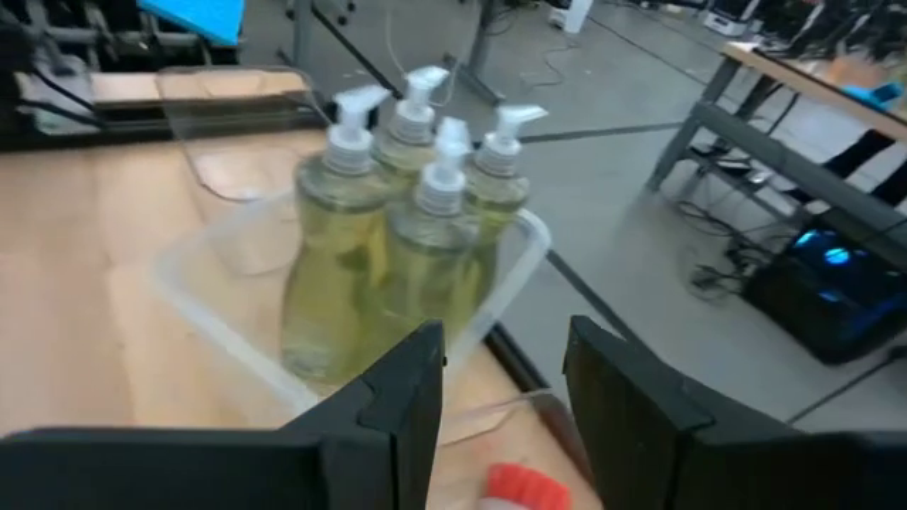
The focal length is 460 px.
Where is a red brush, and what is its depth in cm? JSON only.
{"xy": [520, 489], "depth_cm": 33.8}
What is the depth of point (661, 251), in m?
2.27
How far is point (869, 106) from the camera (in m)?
1.77
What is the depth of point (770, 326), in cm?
205.3
